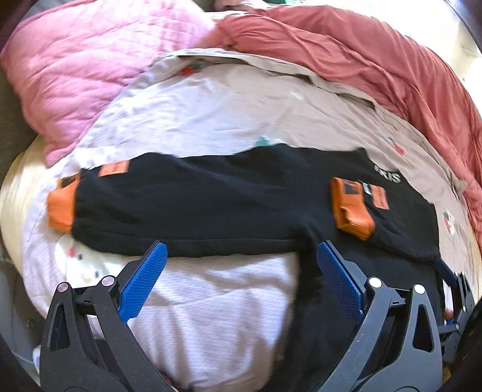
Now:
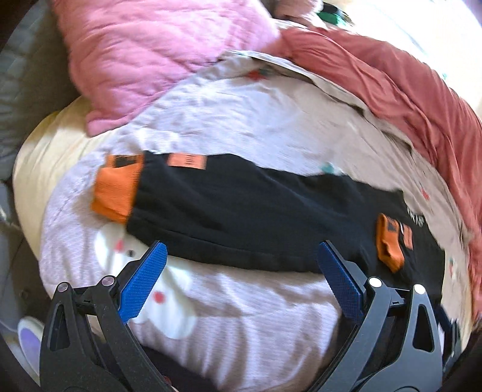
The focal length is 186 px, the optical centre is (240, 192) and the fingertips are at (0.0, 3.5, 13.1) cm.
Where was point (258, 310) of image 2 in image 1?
[187, 298]
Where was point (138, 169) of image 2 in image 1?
[75, 185]
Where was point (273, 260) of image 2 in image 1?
[191, 245]
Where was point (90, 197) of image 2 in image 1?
[48, 217]
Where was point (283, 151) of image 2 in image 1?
[209, 137]
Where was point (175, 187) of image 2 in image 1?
[101, 193]
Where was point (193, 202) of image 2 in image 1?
[114, 202]
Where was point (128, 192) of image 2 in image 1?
[70, 205]
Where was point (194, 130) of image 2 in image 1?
[125, 139]
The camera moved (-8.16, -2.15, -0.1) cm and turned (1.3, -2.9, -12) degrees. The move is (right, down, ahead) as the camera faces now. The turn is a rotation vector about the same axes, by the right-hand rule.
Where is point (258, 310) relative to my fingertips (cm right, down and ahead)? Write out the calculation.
Match in image 1: (187, 298)
Lens distortion: too large to triangulate
Depth by eye ~ 15.4 cm
Right of the camera ~ 1.7 cm
Down from the camera ~ 11.4 cm
From the fingertips = (right, down, depth) - fingertips = (1.7, 11.4, 15.4) - (0.0, 3.5, 13.1) = (1.7, 7.9, 2.3) cm
If I closed now, would that point be between the fingertips? no
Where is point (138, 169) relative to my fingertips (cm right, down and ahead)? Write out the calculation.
Match in image 1: (75, 185)
Lens distortion: too large to triangulate
Depth by eye ~ 17.3 cm
Right of the camera ~ -10.8 cm
Down from the camera ~ -2.5 cm
From the fingertips = (right, down, depth) - fingertips = (-10.8, -2.5, 17.3) - (0.0, 3.5, 13.1) = (-10.8, -6.0, 4.2) cm
If I closed now, would that point be between the fingertips? no
